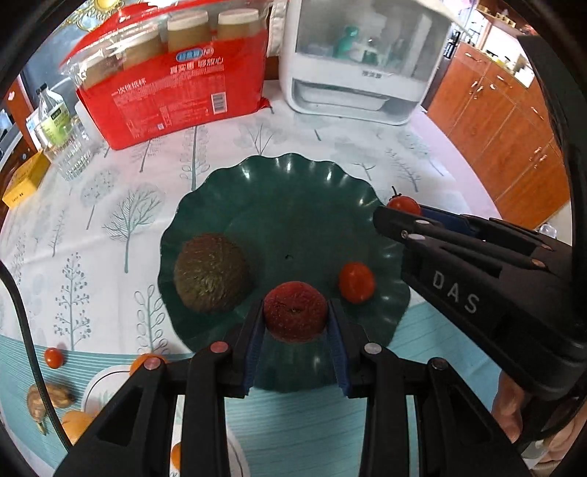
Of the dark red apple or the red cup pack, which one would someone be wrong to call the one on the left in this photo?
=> The dark red apple.
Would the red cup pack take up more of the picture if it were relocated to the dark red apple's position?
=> Yes.
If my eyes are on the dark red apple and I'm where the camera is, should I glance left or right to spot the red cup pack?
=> Left.
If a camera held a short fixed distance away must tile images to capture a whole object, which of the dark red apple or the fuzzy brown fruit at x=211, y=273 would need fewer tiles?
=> The dark red apple.
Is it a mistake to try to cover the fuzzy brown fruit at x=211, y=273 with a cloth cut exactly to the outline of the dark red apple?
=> Yes.
